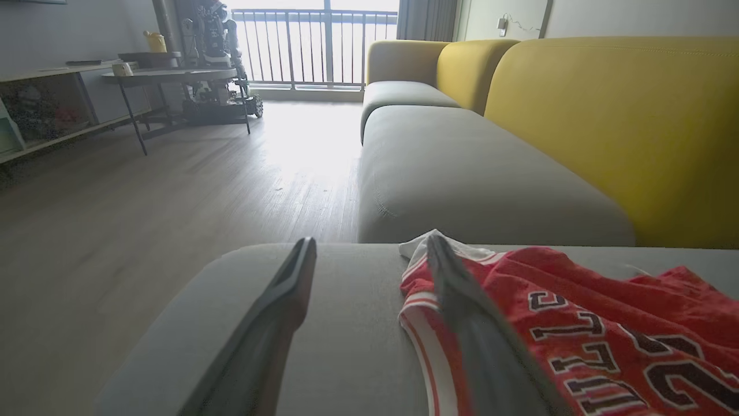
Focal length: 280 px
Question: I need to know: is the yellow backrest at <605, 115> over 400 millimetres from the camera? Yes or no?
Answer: Yes

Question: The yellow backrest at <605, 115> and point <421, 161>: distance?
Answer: ~486 millimetres

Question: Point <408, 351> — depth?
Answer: ~254 millimetres

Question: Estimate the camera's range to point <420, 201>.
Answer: ~574 millimetres

